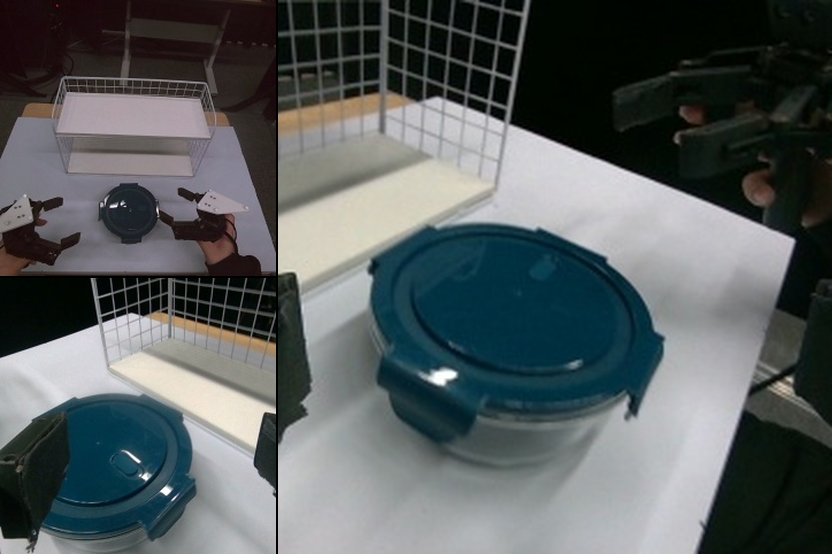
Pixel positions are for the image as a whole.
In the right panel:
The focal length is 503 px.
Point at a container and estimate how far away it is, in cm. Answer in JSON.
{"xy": [517, 336], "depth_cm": 23.6}
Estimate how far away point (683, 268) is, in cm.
44.6
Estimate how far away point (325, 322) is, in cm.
32.0
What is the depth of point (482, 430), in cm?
22.3
